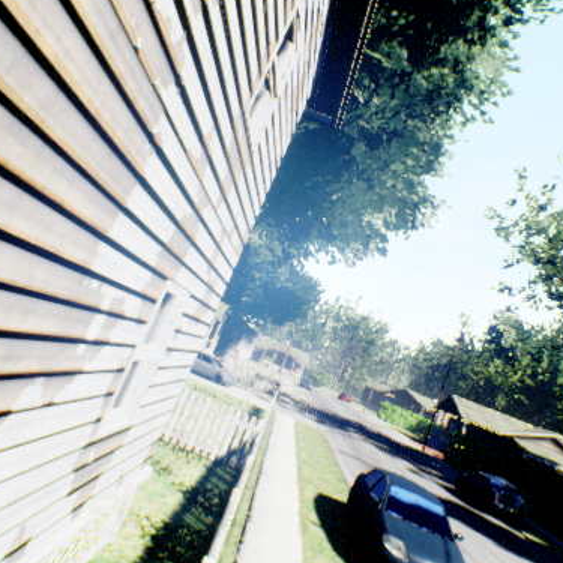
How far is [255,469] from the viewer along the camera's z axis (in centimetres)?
1399

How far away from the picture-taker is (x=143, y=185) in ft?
11.2

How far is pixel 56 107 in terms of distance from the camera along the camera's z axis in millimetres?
2218

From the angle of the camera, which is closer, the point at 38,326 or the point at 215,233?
the point at 38,326

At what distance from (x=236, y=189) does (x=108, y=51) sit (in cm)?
360

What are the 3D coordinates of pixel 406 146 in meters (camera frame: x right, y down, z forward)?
(3.75, -4.04, 13.93)

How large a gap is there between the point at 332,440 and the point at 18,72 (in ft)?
91.1

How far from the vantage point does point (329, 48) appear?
324 inches

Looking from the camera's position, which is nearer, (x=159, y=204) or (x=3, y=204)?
(x=3, y=204)

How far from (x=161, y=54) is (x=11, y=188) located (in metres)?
1.30

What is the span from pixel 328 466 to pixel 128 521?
11.9 metres

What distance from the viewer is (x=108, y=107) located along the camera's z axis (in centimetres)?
261

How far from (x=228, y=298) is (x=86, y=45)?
6211 cm

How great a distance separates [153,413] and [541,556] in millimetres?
18394

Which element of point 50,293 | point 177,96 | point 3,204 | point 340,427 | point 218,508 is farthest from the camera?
point 340,427

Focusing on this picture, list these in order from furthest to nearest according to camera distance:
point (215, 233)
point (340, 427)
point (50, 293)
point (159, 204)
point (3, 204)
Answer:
point (340, 427), point (215, 233), point (159, 204), point (50, 293), point (3, 204)

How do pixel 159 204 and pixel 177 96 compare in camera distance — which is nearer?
pixel 177 96

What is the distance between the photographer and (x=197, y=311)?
658 cm

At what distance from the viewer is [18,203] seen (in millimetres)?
2250

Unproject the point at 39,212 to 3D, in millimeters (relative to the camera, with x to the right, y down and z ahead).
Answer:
(-1163, -341, 2422)

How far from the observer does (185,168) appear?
4.05 meters

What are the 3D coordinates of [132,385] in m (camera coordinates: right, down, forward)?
(-1.66, 1.16, 5.64)

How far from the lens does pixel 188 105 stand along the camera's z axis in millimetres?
3589
